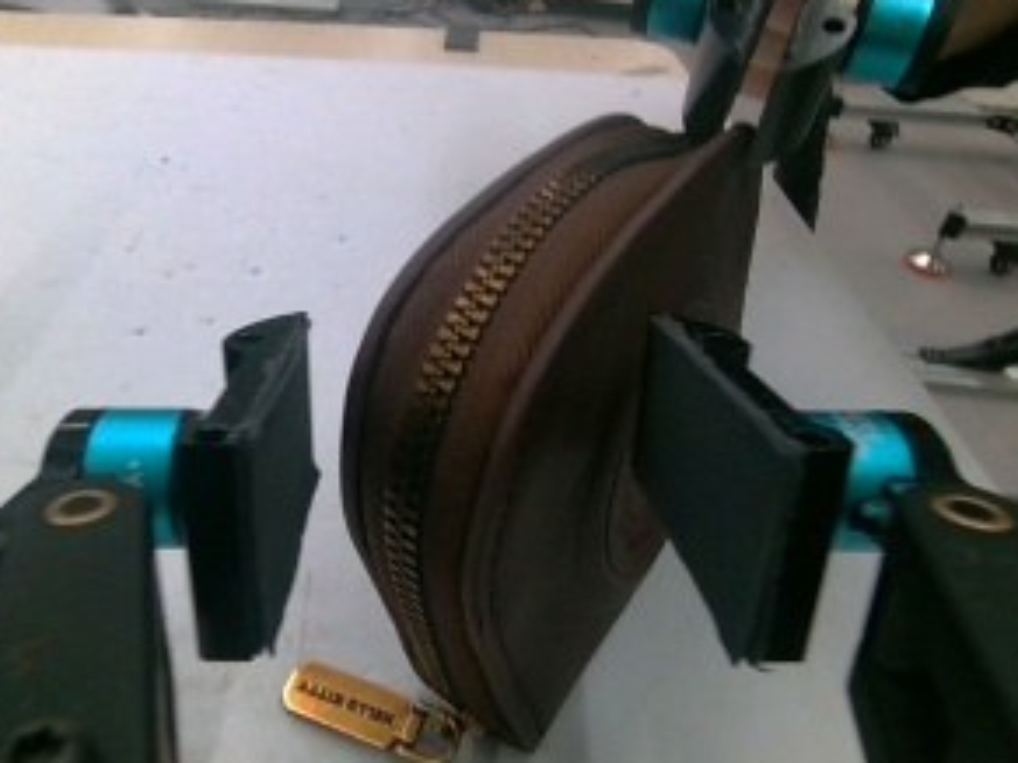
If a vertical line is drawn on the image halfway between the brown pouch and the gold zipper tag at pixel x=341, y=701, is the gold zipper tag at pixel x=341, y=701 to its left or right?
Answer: left
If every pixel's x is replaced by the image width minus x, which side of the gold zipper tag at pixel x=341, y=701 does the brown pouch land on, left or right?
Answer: left
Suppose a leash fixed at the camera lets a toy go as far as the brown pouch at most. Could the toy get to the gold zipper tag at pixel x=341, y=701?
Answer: no
